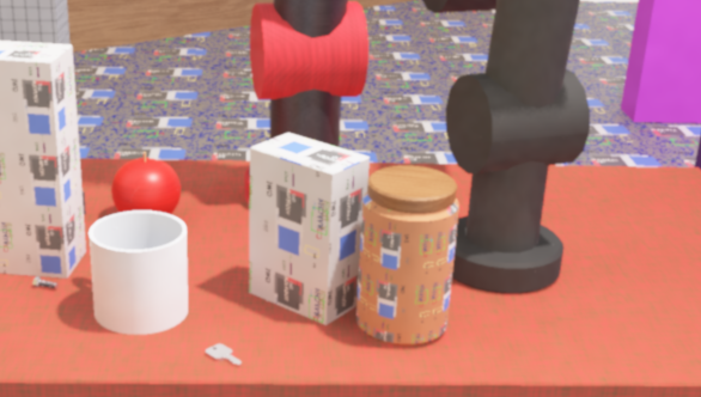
estimated 3D distance, the jar located at (407, 255) to the mug located at (139, 276): 243 mm
estimated 3D distance, the spot at pixel (564, 219) to the key located at (221, 354): 504 mm
estimated 3D distance, the spot at pixel (524, 245) to the spot at pixel (552, 335): 117 mm
estimated 3D distance, the spot at pixel (511, 218) to the spot at pixel (292, 304): 240 mm
estimated 3D distance, the spot at pixel (310, 123) to the spot at pixel (71, 123): 282 mm
more distant: the key located at (221, 354) or the spot at pixel (524, 245): The spot at pixel (524, 245)
range to the mug located at (139, 276): 912 mm
